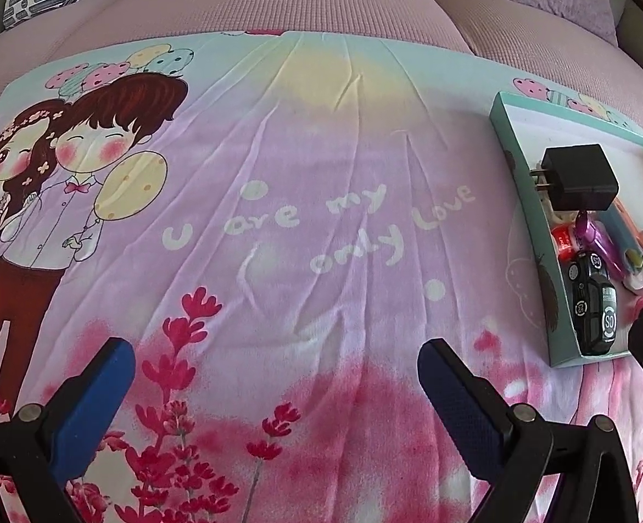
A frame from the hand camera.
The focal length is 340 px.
Locate the blanket with one point.
(276, 197)
Estimate the camera's range to the tray located at (526, 192). Roughly is fine. Say it as you would aloud.
twenty-one centimetres
